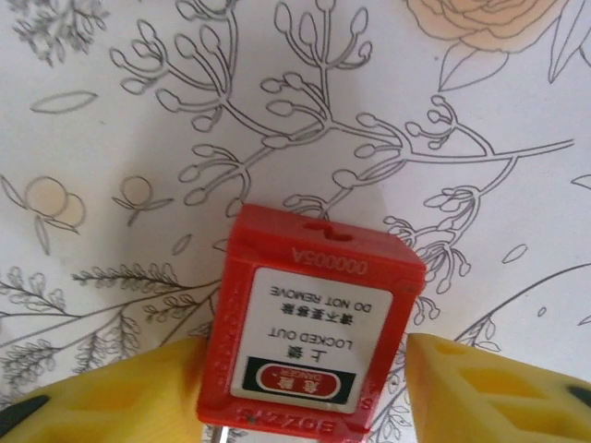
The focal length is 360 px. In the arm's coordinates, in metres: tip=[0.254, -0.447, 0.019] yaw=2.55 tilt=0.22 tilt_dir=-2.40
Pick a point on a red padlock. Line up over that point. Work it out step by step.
Red padlock: pixel (319, 294)
Spot straight below the gripper: (305, 353)
Offset right in the picture ≈ 0.002 m
Offset up in the picture ≈ 0.026 m
Picture right, in the arm's axes = (cos(yaw), sin(yaw)) = (cos(2.55), sin(2.55)) = (-0.830, 0.558)
Picture up, in the arm's axes = (-sin(yaw), cos(yaw)) = (-0.558, -0.830)
Move = offset right · picture right + offset up · picture up = 0.002 · (-0.830, 0.558) + 0.026 · (-0.558, -0.830) = (-0.016, -0.020) m
Target = tip + move = (0.254, -0.447) + (-0.016, -0.020) = (0.238, -0.467) m
Length of the move = √((-0.016)² + (-0.020)²) = 0.026 m
Lined up to begin with (within 0.02 m)? 0.026 ≥ 0.02, so no
